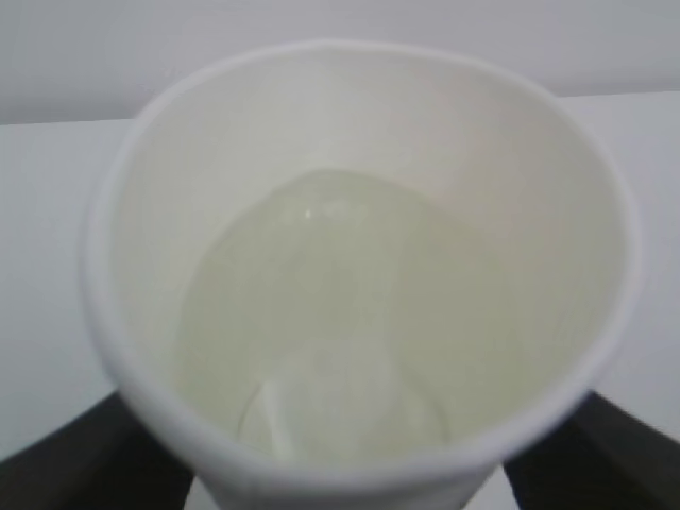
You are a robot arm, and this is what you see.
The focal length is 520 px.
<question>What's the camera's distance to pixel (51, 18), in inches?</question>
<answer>10.7</answer>
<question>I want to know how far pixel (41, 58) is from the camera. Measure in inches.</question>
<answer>11.2</answer>
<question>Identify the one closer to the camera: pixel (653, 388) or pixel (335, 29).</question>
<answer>pixel (653, 388)</answer>
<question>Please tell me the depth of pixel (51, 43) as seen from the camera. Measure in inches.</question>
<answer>11.1</answer>
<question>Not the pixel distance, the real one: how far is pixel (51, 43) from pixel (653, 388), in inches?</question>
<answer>12.7</answer>
